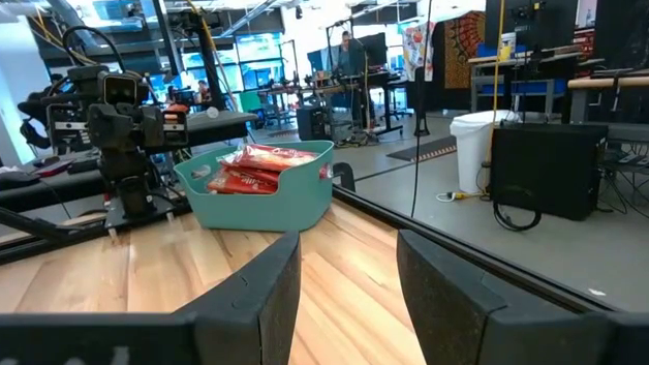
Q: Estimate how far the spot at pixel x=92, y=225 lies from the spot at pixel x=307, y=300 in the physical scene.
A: The spot at pixel x=92, y=225 lies at a distance from the spot at pixel x=307, y=300 of about 0.50 meters.
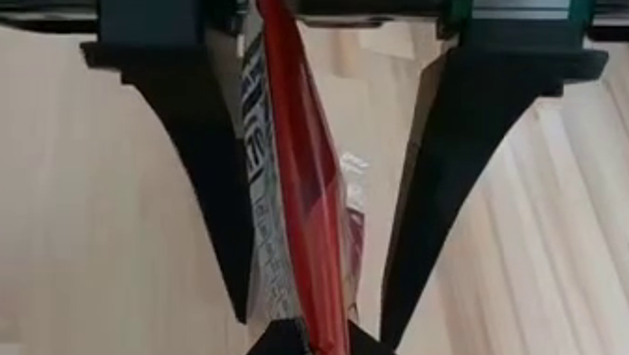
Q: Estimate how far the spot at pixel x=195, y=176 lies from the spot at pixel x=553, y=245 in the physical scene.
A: The spot at pixel x=195, y=176 lies at a distance from the spot at pixel x=553, y=245 of about 0.29 meters.
